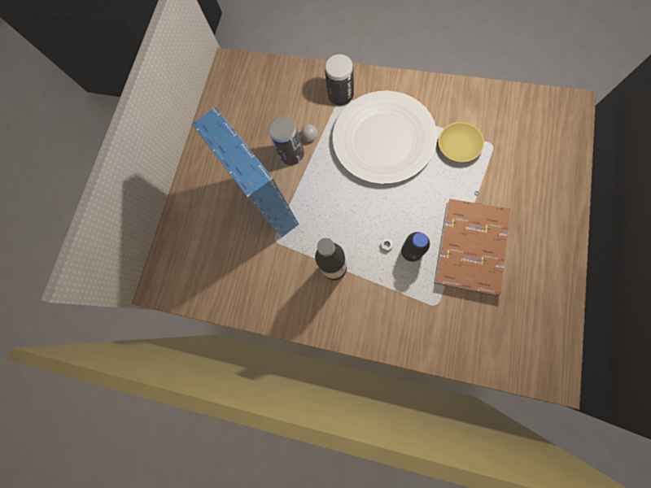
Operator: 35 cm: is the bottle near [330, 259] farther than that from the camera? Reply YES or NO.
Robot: YES.
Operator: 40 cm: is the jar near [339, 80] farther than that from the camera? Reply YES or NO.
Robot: YES.
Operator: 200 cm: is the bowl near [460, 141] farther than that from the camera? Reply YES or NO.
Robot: NO.
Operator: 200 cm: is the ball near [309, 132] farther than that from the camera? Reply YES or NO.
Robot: NO.
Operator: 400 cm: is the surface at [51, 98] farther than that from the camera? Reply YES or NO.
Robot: NO.
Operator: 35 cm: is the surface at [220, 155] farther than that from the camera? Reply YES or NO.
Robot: YES.
